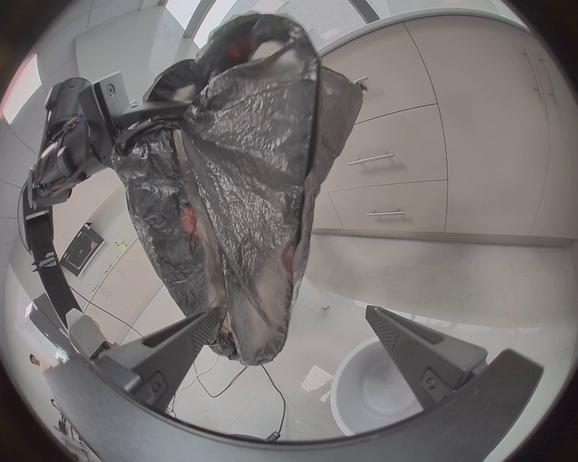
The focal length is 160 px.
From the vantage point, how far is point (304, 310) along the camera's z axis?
26.32 inches

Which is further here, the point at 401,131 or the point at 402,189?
the point at 402,189

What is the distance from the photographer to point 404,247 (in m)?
0.617

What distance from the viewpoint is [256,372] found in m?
0.514

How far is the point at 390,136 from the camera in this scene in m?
0.355

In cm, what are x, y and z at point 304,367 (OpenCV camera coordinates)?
(5.9, 50.5, 46.4)

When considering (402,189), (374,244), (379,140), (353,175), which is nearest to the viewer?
(379,140)

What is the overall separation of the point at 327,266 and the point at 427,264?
1.555 ft

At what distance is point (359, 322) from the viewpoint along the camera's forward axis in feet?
1.648

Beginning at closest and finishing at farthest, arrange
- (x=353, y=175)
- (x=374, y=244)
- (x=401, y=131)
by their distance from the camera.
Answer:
1. (x=401, y=131)
2. (x=353, y=175)
3. (x=374, y=244)

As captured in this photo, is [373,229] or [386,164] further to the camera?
[373,229]

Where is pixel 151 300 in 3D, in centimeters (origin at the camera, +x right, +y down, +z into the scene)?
(-225.7, 113.7, 191.6)

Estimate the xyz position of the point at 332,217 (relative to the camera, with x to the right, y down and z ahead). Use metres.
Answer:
(0.218, -0.068, 0.756)

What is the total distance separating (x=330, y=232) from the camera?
3.158 feet

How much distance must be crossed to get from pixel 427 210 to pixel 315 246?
0.645 m

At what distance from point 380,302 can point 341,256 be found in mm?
321

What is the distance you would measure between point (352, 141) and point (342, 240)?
1.854 ft

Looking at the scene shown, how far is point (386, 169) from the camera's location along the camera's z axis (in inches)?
17.20

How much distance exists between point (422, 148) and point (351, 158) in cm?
23.0

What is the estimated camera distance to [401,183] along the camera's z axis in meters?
0.437

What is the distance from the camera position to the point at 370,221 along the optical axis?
634 mm

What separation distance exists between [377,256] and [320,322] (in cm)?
39.5

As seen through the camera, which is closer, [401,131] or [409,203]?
[401,131]
